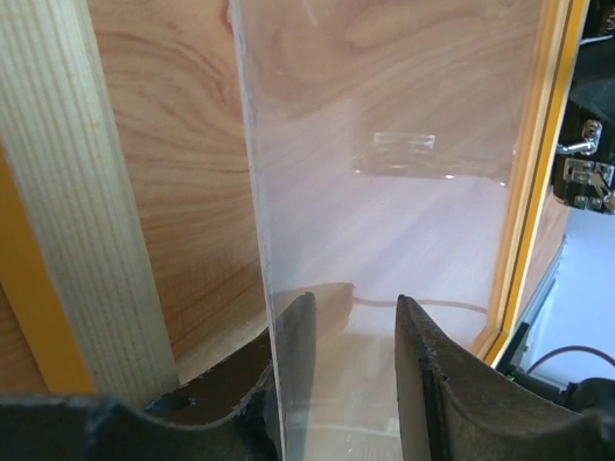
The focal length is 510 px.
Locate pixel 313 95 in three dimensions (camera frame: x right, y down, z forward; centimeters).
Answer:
(0.2, -3.6, 13.6)

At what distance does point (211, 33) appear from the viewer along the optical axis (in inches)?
4.11

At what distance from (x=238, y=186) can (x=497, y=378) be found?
0.239ft

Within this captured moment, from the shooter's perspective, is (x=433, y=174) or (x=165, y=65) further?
(x=433, y=174)

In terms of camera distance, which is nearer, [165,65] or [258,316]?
[165,65]

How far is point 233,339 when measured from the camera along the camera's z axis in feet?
0.456

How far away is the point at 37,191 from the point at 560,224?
2.197 feet

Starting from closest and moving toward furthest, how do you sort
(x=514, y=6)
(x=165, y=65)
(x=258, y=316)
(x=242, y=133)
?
(x=165, y=65) < (x=242, y=133) < (x=258, y=316) < (x=514, y=6)

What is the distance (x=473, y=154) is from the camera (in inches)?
10.18

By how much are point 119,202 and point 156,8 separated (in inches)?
1.60

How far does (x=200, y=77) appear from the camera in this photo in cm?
10.5

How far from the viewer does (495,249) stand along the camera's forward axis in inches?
14.16

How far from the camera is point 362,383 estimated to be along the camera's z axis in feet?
0.732

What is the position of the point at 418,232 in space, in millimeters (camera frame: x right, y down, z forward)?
(51, 1, 227)

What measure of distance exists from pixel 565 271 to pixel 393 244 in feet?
2.244

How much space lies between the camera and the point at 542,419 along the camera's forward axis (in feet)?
0.200

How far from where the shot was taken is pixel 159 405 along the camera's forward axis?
0.074 m

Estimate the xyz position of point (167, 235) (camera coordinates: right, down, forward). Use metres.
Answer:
(-0.029, 0.001, 0.110)

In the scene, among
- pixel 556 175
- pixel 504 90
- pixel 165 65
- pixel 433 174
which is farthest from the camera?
pixel 556 175

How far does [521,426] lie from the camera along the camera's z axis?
0.059m

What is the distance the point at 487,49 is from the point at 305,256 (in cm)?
14.7

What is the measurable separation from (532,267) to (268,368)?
0.520 m
